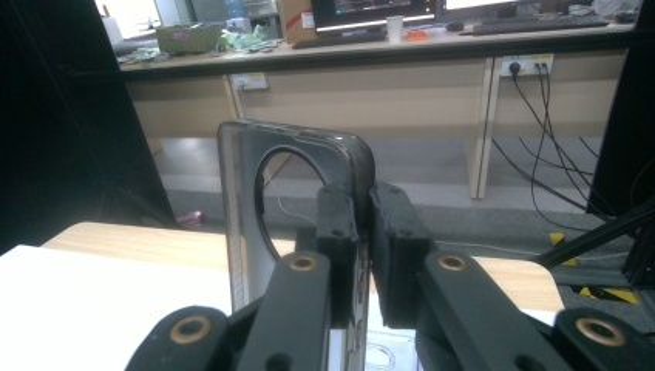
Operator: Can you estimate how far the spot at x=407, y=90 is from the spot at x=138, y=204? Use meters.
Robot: 1.32m.
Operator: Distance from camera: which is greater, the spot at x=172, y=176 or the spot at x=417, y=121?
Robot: The spot at x=172, y=176.
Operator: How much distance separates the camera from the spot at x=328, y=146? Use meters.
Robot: 0.12m.
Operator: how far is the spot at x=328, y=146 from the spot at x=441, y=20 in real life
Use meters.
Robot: 1.73m.
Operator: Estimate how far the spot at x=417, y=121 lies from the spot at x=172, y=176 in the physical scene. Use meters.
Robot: 1.70m.
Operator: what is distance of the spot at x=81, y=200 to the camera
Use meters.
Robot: 1.45m.
